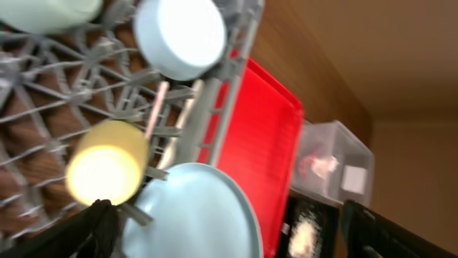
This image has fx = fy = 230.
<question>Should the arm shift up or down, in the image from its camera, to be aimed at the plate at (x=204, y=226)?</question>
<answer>down</answer>
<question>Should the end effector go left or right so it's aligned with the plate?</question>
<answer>left</answer>
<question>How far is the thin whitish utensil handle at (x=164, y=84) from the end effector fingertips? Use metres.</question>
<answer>0.258</answer>
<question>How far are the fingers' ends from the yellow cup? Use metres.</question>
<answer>0.145</answer>
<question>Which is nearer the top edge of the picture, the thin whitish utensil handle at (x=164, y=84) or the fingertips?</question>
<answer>the thin whitish utensil handle at (x=164, y=84)</answer>
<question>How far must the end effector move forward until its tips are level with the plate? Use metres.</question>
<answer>0.122</answer>
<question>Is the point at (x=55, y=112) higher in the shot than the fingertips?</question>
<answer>yes</answer>
